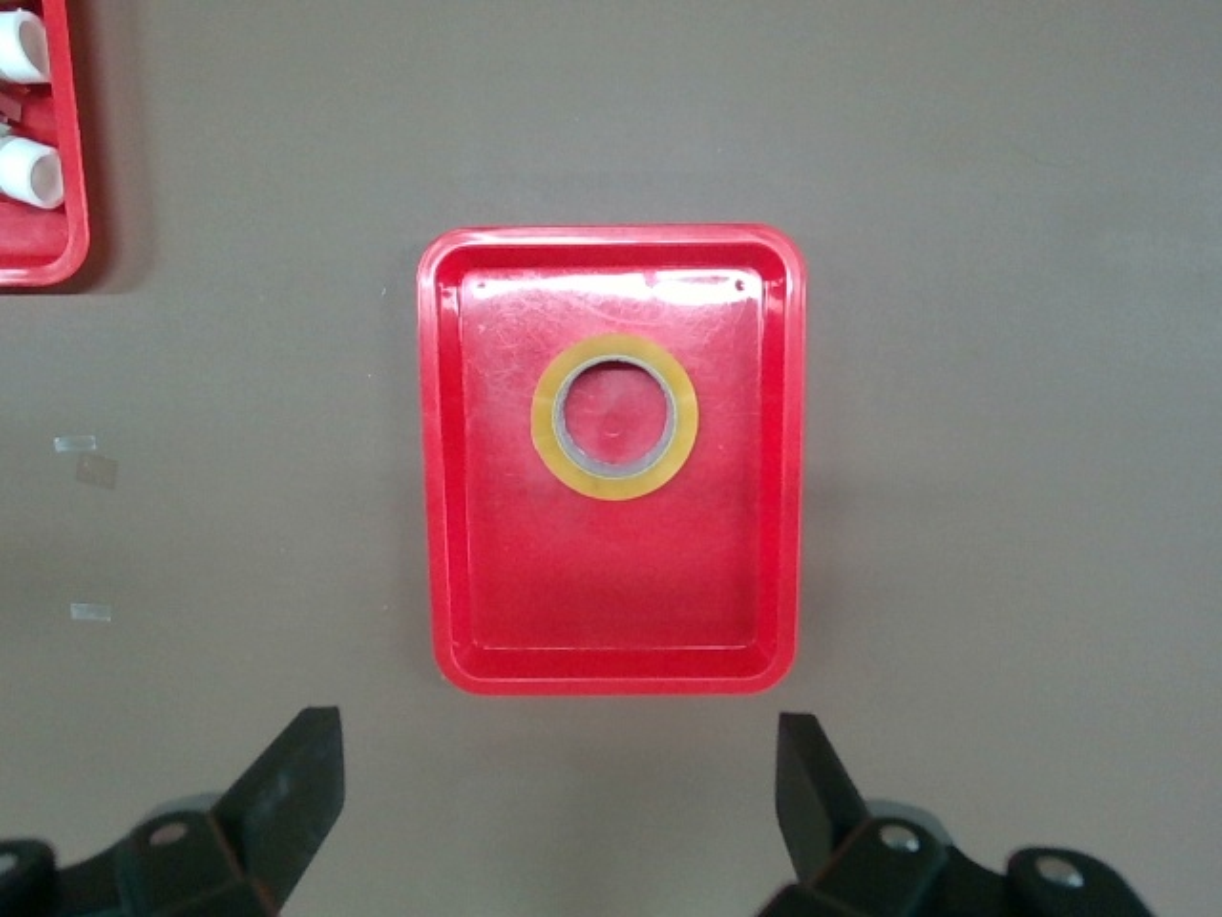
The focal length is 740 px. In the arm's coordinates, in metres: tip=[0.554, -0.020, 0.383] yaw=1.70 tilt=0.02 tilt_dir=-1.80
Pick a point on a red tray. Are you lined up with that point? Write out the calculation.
Red tray: pixel (613, 373)
Where the gripper would land: (605, 496)
Error right in the picture ≈ 0.006 m
Error up in the picture ≈ 0.083 m
Picture right, in the arm's axes = (cos(yaw), sin(yaw)) = (cos(1.70), sin(1.70)) = (-0.129, 0.992)
Picture up, in the arm's axes = (-sin(yaw), cos(yaw)) = (-0.992, -0.129)
Move = error right · picture right + error up · picture up = 0.006 · (-0.129, 0.992) + 0.083 · (-0.992, -0.129) = (-0.083, -0.005) m
Target = tip + move = (0.554, -0.020) + (-0.083, -0.005) = (0.471, -0.025) m
Distance to move = √((-0.083)² + (-0.005)²) = 0.083 m
Lined up (within 0.02 m)? 0.083 ≥ 0.02, so no
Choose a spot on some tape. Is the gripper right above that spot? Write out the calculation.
Tape: pixel (596, 478)
Where the gripper would land: (605, 496)
Error right in the picture ≈ -0.005 m
Error up in the picture ≈ 0.013 m
Picture right, in the arm's axes = (cos(yaw), sin(yaw)) = (cos(1.70), sin(1.70)) = (-0.129, 0.992)
Picture up, in the arm's axes = (-sin(yaw), cos(yaw)) = (-0.992, -0.129)
Move = error right · picture right + error up · picture up = -0.005 · (-0.129, 0.992) + 0.013 · (-0.992, -0.129) = (-0.012, -0.007) m
Target = tip + move = (0.554, -0.020) + (-0.012, -0.007) = (0.542, -0.027) m
Distance to move = √((-0.012)² + (-0.007)²) = 0.014 m
Lined up (within 0.02 m)? 0.014 < 0.02, so yes
